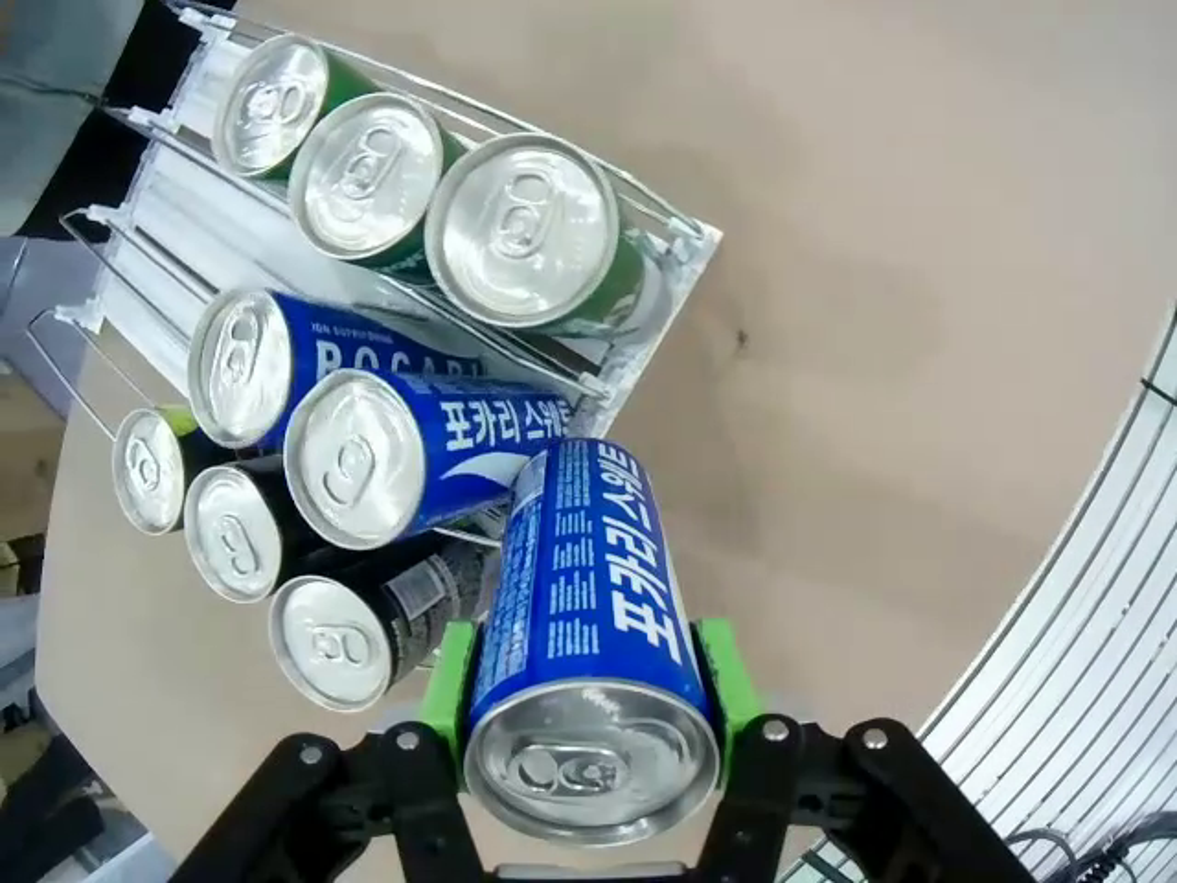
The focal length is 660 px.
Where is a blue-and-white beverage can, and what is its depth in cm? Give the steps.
Position in the image: (394, 455)
Opposite edges: (420, 530), (429, 378)
Size in the image = √((429 − 420)² + (530 − 378)²) = 152 px
Real size ≈ 4.4 cm
Depth = focal length × real size ÷ size in the image = 660 × 4.4 ÷ 152 = 19.1 cm
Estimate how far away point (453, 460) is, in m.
0.184
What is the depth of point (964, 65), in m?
0.252
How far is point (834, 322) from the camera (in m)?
0.284
